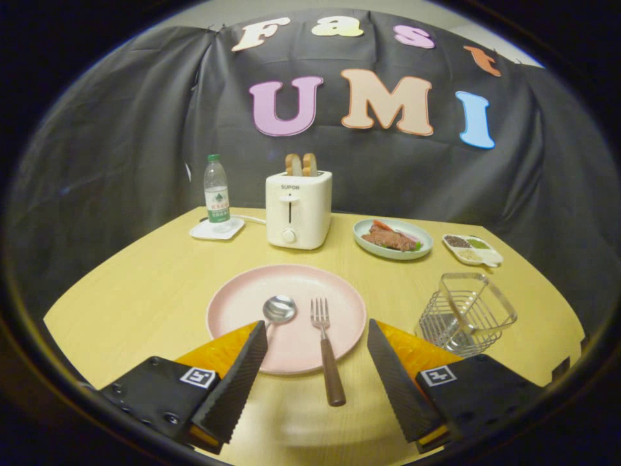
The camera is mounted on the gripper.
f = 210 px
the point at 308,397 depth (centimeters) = 15.2
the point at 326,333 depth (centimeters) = 23.0
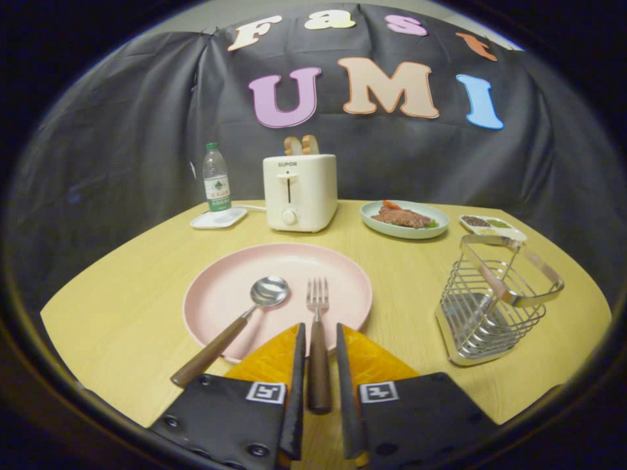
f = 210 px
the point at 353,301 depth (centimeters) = 21.2
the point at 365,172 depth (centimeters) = 72.6
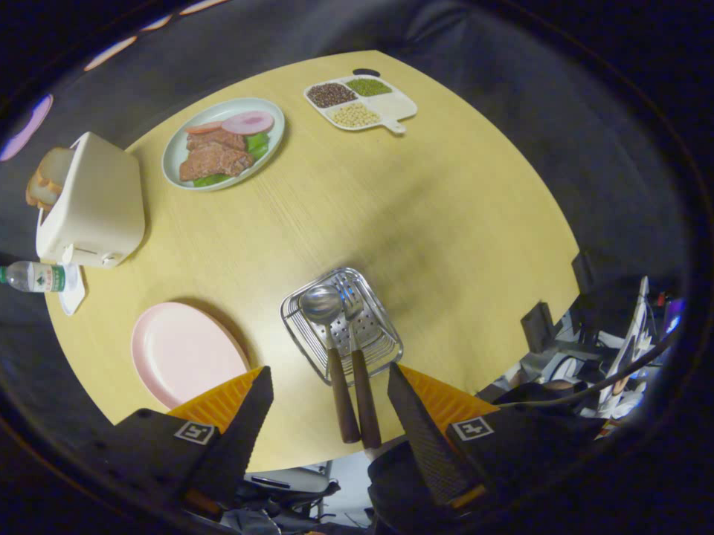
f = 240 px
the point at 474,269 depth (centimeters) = 31.3
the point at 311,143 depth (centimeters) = 32.5
